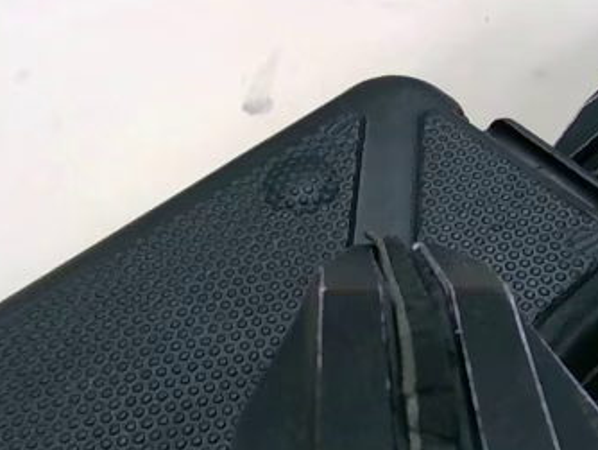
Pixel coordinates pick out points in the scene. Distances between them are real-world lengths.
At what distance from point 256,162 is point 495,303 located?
0.239ft

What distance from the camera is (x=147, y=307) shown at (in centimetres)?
11.6

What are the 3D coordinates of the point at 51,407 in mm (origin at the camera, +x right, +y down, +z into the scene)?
(-37, 28, 108)

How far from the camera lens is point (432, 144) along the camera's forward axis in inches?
5.02

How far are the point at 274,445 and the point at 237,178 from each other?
7.9cm

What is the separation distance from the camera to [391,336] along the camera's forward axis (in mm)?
67

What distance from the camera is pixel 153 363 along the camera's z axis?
10.9 cm

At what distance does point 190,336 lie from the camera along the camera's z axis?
11.0 centimetres

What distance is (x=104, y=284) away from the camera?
0.121 meters

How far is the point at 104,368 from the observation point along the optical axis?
110 mm

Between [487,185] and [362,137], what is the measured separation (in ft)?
0.087

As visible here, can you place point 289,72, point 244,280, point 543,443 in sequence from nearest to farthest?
point 543,443
point 244,280
point 289,72

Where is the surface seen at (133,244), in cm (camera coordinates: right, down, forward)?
(-2.9, 0.4, 12.7)

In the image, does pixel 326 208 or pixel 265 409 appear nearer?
pixel 265 409

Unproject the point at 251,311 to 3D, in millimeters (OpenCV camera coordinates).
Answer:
(-7, 14, 111)

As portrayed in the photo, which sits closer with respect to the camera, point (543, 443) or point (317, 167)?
point (543, 443)

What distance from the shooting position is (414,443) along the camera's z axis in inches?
2.27

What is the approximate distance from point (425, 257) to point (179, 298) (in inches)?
1.83

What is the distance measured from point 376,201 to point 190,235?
0.108 ft

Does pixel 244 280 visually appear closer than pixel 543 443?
No

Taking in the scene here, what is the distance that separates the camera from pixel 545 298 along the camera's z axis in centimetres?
10.2

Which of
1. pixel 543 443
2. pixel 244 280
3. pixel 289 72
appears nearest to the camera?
pixel 543 443
